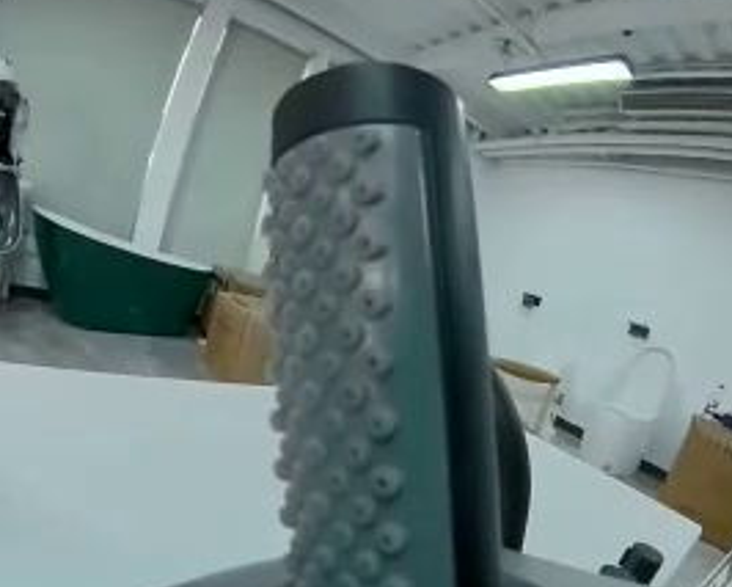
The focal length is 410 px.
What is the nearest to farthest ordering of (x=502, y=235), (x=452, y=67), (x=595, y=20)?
(x=595, y=20)
(x=452, y=67)
(x=502, y=235)

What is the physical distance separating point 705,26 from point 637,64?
677 millimetres

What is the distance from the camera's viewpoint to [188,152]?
10.429 feet

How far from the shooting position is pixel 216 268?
9.706ft

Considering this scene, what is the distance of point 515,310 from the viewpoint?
4058 mm

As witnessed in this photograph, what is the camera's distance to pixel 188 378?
219.2 centimetres

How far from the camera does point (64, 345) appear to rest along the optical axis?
6.772 feet

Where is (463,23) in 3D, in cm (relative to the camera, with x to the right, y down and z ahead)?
(70.6, -209.2, 290.3)

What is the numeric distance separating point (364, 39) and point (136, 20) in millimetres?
1817

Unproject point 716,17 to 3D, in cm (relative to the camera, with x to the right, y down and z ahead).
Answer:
(176.7, -151.2, 156.2)

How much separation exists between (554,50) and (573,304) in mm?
2160

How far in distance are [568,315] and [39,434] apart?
12.668 ft

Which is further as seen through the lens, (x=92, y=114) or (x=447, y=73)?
(x=447, y=73)

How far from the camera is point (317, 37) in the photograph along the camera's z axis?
3382 millimetres

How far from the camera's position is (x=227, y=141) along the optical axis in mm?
3319

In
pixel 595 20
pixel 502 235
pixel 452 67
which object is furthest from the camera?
pixel 502 235

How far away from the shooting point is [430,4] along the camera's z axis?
2.792 meters

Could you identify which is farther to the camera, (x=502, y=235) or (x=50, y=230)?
(x=502, y=235)

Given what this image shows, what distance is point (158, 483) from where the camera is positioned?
58.3 cm

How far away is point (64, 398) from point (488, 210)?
14.972 ft

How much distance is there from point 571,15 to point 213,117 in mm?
2695

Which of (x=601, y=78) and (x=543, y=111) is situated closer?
(x=601, y=78)

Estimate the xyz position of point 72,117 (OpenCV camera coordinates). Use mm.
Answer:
(-2131, -1315, 2670)
